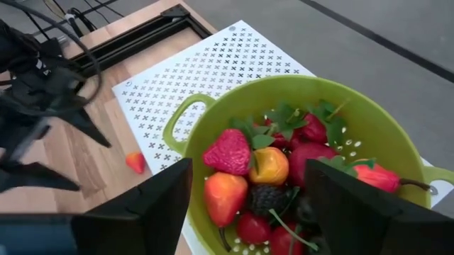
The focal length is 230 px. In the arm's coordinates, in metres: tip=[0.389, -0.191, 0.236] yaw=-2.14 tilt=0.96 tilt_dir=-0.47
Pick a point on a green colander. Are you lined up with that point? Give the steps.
Green colander: at (369, 134)
Where the gripper would land if lowered vertically: (253, 199)
Gap right in the image ≈ 0.088 m
Gap up in the image ≈ 0.046 m
Image right, in the arm's axes = (cos(yaw), sin(yaw)) = (cos(-2.14), sin(-2.14)) = (-0.539, -0.842)
Image up, in the arm's axes = (-sin(yaw), cos(yaw)) = (0.842, -0.539)
Move = gap right × image right + gap up × image up = 0.088 × (-0.539, -0.842) + 0.046 × (0.842, -0.539) = (-0.009, -0.099) m
Goal = tip + move = (0.389, -0.191) + (-0.009, -0.099) = (0.380, -0.290) m
Distance to move = √((-0.009)² + (-0.099)²) = 0.099 m
Lined up (within 0.02 m)? 0.099 ≥ 0.02, so no
